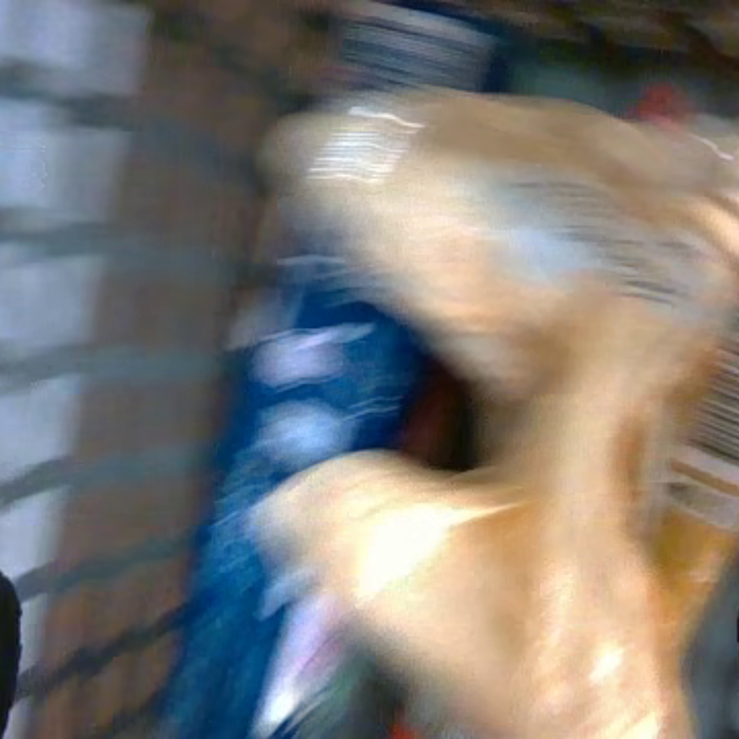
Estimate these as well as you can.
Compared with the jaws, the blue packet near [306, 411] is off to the left.
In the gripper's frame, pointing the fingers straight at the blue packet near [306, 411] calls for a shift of 3.1 cm to the left and 3.0 cm down.
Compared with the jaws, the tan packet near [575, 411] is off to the right.
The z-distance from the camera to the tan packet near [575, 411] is 17.5 cm.
